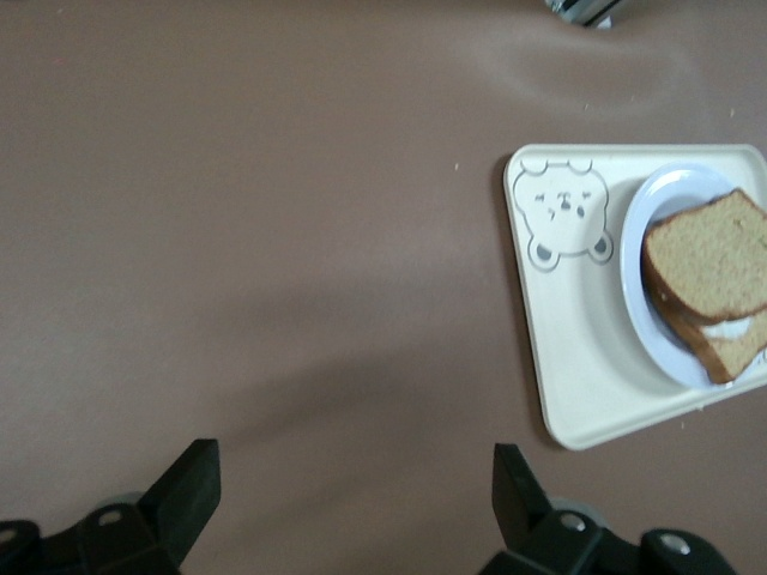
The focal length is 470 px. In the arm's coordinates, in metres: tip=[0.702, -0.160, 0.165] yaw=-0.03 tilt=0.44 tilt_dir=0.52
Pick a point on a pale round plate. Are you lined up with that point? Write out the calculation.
Pale round plate: at (680, 186)
Where the gripper would land: (282, 416)
Error right in the image ≈ 0.375 m
Error up in the image ≈ 0.199 m
Image right, in the arm's axes = (cos(yaw), sin(yaw)) = (cos(-0.03), sin(-0.03)) = (1.000, -0.030)
Image up, in the arm's axes = (-sin(yaw), cos(yaw)) = (0.030, 1.000)
Move = error right × image right + error up × image up = 0.375 × (1.000, -0.030) + 0.199 × (0.030, 1.000) = (0.381, 0.188) m
Target = tip + move = (0.702, -0.160) + (0.381, 0.188) = (1.083, 0.028) m
Length of the move = √(0.381² + 0.188²) = 0.425 m
Lined up (within 0.02 m)? 0.425 ≥ 0.02, so no
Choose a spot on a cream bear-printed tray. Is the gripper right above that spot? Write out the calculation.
Cream bear-printed tray: at (603, 389)
Where the gripper would land: (282, 416)
Error right in the image ≈ 0.291 m
Error up in the image ≈ 0.006 m
Image right, in the arm's axes = (cos(yaw), sin(yaw)) = (cos(-0.03), sin(-0.03)) = (1.000, -0.030)
Image up, in the arm's axes = (-sin(yaw), cos(yaw)) = (0.030, 1.000)
Move = error right × image right + error up × image up = 0.291 × (1.000, -0.030) + 0.006 × (0.030, 1.000) = (0.291, -0.003) m
Target = tip + move = (0.702, -0.160) + (0.291, -0.003) = (0.993, -0.163) m
Length of the move = √(0.291² + (-0.003)²) = 0.291 m
Lined up (within 0.02 m)? 0.291 ≥ 0.02, so no
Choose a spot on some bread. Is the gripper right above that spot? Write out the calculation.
Bread: at (704, 256)
Where the gripper would land: (282, 416)
Error right in the image ≈ 0.368 m
Error up in the image ≈ 0.124 m
Image right, in the arm's axes = (cos(yaw), sin(yaw)) = (cos(-0.03), sin(-0.03)) = (1.000, -0.030)
Image up, in the arm's axes = (-sin(yaw), cos(yaw)) = (0.030, 1.000)
Move = error right × image right + error up × image up = 0.368 × (1.000, -0.030) + 0.124 × (0.030, 1.000) = (0.372, 0.113) m
Target = tip + move = (0.702, -0.160) + (0.372, 0.113) = (1.074, -0.047) m
Length of the move = √(0.372² + 0.113²) = 0.389 m
Lined up (within 0.02 m)? 0.389 ≥ 0.02, so no
